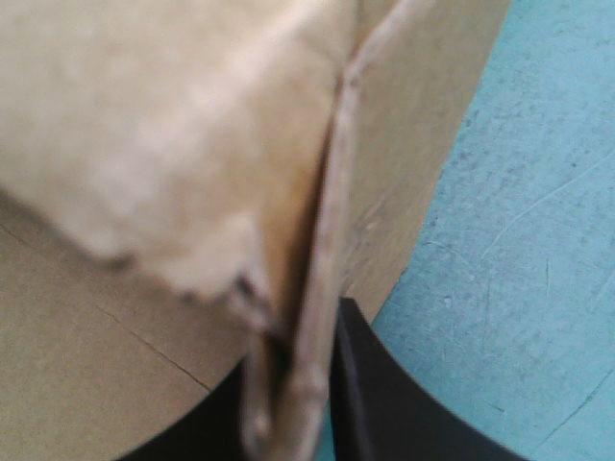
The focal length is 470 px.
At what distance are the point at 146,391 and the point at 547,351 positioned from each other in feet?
0.596

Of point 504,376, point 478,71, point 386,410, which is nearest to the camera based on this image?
point 386,410

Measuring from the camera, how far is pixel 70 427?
0.222 metres

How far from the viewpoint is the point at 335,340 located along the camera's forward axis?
0.097 metres

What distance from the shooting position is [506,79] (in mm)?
257

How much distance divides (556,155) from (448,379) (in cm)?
12.4

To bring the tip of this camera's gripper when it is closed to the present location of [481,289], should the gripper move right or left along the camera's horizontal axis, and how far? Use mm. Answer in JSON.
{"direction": "right", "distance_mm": 81}

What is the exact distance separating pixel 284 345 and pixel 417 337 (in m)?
0.141

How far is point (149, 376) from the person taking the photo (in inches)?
8.79

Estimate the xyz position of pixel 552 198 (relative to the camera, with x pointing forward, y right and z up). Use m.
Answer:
(0.233, 0.120, 0.005)

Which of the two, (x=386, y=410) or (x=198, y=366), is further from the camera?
(x=198, y=366)

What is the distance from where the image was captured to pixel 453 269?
22.8 centimetres

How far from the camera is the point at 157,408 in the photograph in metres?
0.220

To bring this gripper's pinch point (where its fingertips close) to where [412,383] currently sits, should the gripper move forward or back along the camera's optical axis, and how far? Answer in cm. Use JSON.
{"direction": "back", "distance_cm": 4.1}

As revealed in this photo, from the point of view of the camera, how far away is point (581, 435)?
0.652ft

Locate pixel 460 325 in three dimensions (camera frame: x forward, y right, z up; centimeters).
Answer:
(21.9, 7.1, -5.4)

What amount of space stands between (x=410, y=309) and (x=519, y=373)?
52mm

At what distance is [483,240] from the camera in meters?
0.231

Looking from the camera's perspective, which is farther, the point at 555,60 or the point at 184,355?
the point at 555,60

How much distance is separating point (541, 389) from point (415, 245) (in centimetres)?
8.1

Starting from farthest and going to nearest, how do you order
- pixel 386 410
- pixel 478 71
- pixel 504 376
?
1. pixel 478 71
2. pixel 504 376
3. pixel 386 410

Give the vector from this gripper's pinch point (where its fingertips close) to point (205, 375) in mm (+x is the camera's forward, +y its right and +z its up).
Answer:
(97, -48, -45)

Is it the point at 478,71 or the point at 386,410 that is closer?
the point at 386,410

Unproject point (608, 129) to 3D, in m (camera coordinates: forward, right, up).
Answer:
(0.240, 0.151, 0.039)

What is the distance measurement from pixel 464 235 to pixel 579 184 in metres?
0.061

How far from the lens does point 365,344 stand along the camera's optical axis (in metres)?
0.094

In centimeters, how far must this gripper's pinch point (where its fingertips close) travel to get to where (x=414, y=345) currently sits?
11.1
